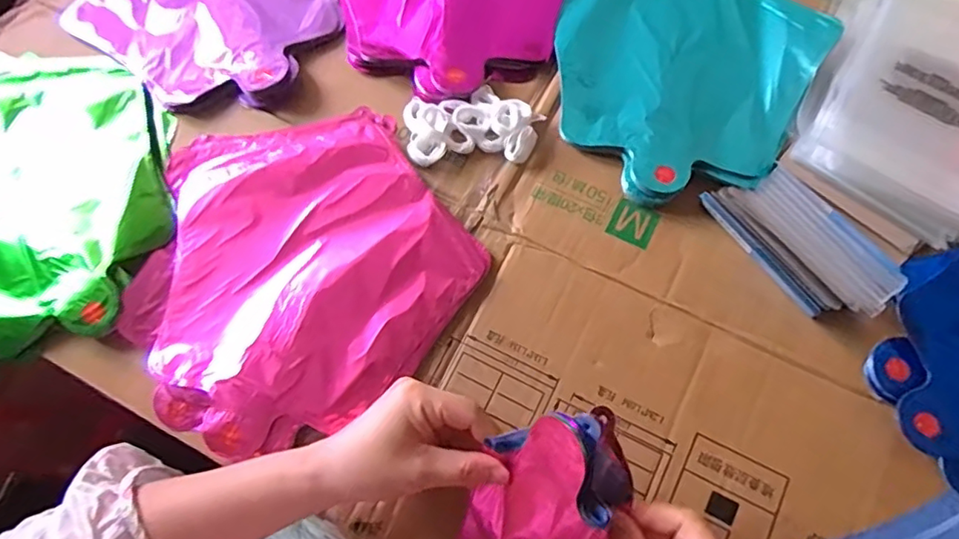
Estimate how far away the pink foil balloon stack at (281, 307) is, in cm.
44.5
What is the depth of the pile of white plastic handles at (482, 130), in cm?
48.3
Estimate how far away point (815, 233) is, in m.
0.411
